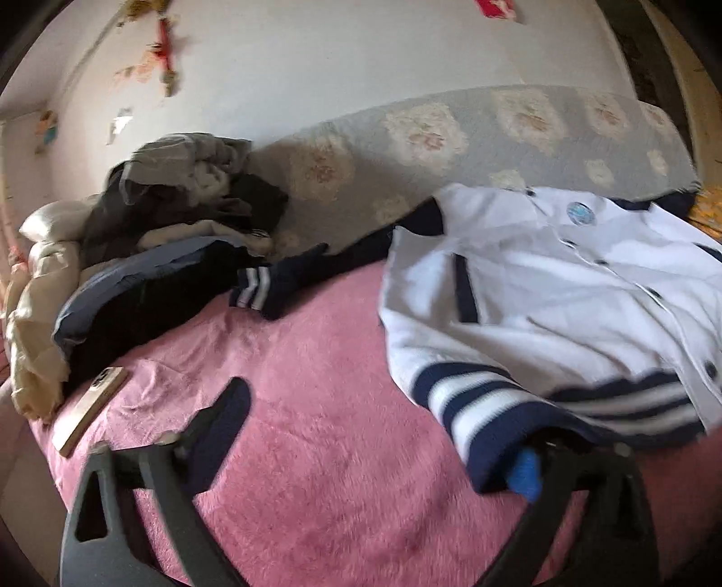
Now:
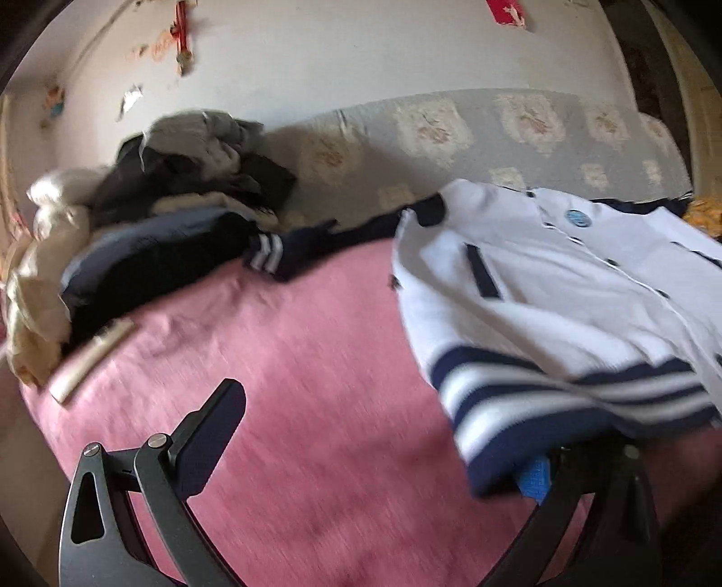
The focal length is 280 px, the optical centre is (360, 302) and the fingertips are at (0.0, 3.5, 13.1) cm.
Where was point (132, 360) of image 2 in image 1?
[121, 414]
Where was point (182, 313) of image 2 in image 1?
[169, 361]
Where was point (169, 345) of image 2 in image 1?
[155, 399]
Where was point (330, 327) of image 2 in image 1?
[315, 371]
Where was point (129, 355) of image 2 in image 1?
[118, 408]
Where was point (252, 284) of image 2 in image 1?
[239, 324]
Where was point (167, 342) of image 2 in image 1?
[152, 395]
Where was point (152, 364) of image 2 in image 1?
[139, 419]
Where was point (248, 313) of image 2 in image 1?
[233, 359]
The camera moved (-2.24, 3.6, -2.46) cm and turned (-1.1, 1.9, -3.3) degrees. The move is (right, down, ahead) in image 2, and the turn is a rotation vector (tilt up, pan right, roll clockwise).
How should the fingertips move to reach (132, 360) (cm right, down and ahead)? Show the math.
Match in image 1: (121, 414)
Lens distortion: too large to triangulate
Depth by eye ~ 19.5 cm
Right of the camera ~ -21.7 cm
Down from the camera ~ 5.5 cm
From the fingertips = (right, down, depth) - fingertips = (-21.7, 5.5, 19.5) - (0.0, 3.5, 13.1) = (-21.7, 2.0, 6.4) cm
Between the fingers? no
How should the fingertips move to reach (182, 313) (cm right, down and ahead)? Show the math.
Match in image 1: (169, 361)
Lens distortion: too large to triangulate
Depth by eye ~ 28.8 cm
Right of the camera ~ -21.6 cm
Down from the camera ~ 1.3 cm
From the fingertips = (right, down, depth) - fingertips = (-21.6, 1.3, 28.8) - (0.0, 3.5, 13.1) = (-21.6, -2.2, 15.7) cm
Between the fingers? no
